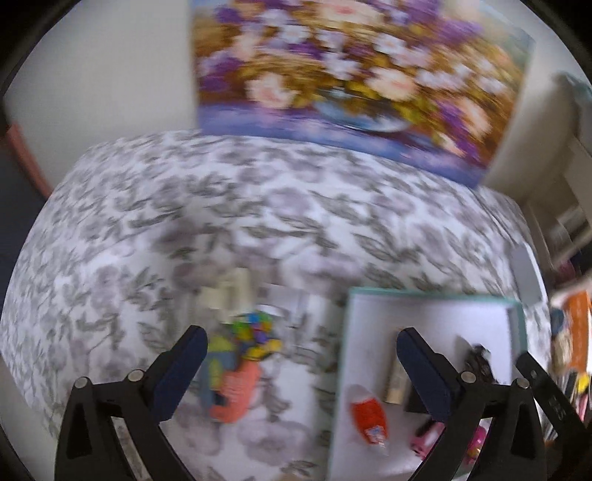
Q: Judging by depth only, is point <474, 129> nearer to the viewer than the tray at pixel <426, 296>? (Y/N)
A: N
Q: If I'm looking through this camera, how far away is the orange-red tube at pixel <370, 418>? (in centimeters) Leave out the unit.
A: 16.8
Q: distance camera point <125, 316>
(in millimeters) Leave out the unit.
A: 219
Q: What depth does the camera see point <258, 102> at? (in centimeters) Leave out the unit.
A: 32.6
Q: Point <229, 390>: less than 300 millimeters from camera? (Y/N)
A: Y
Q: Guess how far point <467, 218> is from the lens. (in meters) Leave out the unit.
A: 0.314
